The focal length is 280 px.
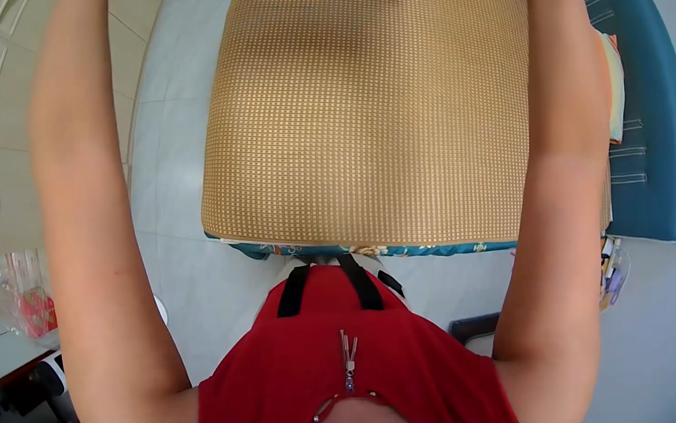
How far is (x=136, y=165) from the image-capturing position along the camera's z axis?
1.31 meters

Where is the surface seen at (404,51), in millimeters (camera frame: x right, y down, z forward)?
(256, -591, 895)

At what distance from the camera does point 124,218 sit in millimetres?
161

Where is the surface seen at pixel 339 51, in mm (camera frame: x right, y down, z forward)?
(8, -579, 891)

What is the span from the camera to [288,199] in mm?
917

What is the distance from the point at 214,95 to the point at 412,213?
85.6 cm

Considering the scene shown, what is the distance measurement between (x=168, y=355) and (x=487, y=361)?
26.1 cm

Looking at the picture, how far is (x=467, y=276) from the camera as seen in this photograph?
1363 millimetres

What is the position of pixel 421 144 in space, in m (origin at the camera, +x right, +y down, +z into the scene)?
(0.290, -0.227, 0.916)

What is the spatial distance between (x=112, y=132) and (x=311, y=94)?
807 millimetres

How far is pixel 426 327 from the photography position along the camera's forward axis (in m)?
0.30

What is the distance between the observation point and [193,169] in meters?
1.38

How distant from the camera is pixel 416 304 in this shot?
1.57m

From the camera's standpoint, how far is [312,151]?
0.92m

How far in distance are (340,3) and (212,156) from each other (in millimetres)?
784

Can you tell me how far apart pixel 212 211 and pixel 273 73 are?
55.4cm

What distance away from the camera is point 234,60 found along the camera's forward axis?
0.88 m

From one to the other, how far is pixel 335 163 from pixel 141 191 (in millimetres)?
1213
